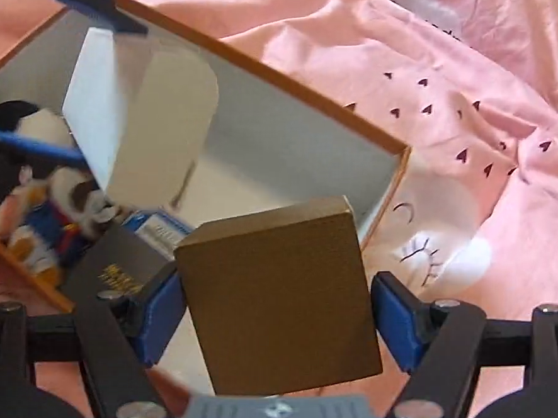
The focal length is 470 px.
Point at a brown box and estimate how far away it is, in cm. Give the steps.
Location: (282, 294)
Opposite edges: (191, 319), (367, 283)
Apparent size = √((367 − 191)² + (319 − 283)²) = 180 px
Physical size ≈ 4.9 cm
Depth = focal length × physical size ÷ apparent size = 470 × 4.9 ÷ 180 = 12.8 cm
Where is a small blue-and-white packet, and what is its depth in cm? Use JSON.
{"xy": [158, 229], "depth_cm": 36.1}
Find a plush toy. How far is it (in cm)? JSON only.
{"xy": [50, 182], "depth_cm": 31.5}
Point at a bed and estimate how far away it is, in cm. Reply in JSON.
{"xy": [508, 24], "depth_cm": 52.7}
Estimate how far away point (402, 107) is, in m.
0.438
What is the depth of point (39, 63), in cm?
33.8
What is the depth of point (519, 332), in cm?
7.5
